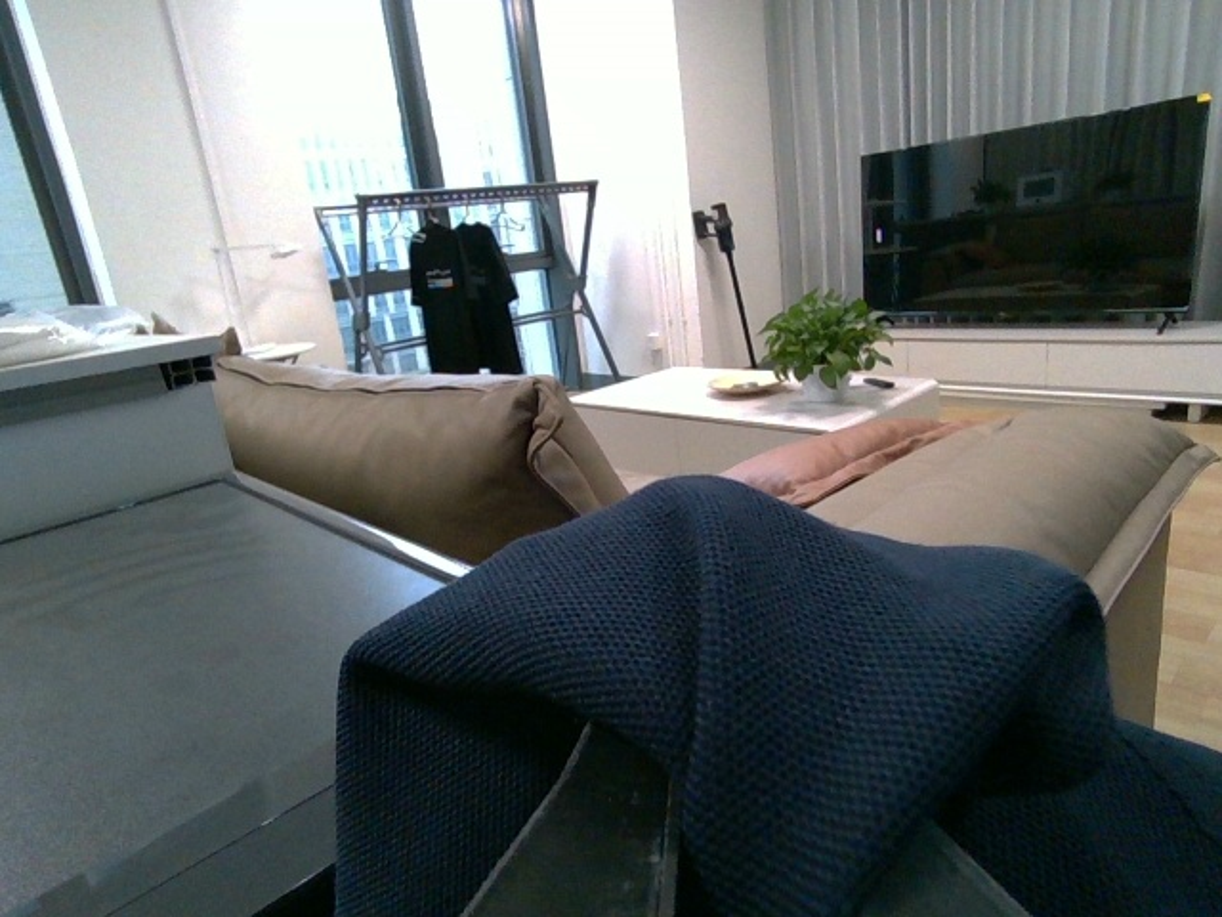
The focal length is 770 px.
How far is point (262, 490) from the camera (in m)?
0.594
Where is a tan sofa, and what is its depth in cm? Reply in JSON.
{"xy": [421, 440], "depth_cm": 73.6}
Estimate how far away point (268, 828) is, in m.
0.210
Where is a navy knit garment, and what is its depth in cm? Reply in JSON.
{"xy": [800, 671], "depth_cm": 6.7}
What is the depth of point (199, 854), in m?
0.203
